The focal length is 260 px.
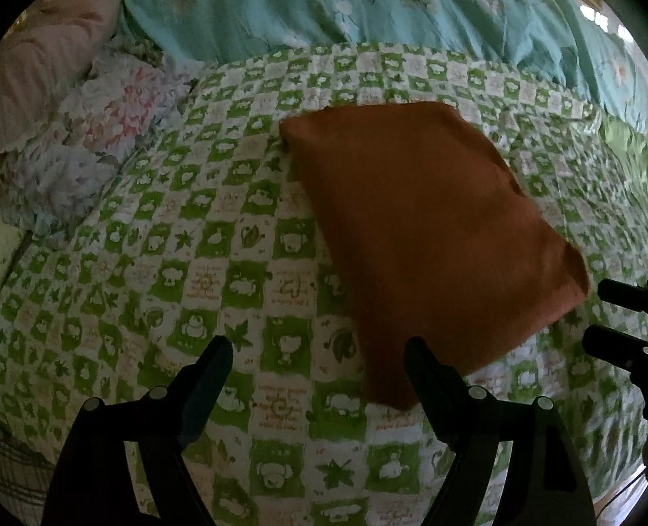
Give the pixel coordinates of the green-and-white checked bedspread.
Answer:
[195,260]

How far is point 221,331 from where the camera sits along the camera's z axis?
19.3 cm

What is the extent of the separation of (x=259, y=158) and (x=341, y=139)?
10.5 cm

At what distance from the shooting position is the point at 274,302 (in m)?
0.204

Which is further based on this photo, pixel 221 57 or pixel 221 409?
pixel 221 57

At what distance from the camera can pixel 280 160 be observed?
28.6 centimetres

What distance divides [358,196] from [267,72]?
0.341m

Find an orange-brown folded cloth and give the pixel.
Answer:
(425, 238)

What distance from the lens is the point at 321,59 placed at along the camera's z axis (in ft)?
1.136

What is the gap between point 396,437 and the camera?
5.78 inches

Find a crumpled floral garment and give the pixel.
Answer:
[90, 145]

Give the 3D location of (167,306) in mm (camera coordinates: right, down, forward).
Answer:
(-139, 38, 202)

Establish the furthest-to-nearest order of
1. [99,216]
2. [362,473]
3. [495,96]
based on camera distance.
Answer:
[495,96], [99,216], [362,473]

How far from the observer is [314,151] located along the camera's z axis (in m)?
0.234

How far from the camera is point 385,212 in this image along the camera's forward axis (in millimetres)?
190

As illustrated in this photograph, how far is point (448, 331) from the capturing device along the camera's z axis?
151mm

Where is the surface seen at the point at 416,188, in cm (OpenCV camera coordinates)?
(7.8, -6.3, 20.5)

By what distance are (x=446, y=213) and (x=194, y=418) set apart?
0.208m

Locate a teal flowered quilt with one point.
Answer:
(366, 22)

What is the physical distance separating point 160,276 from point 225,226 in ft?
0.275

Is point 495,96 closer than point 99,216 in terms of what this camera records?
No
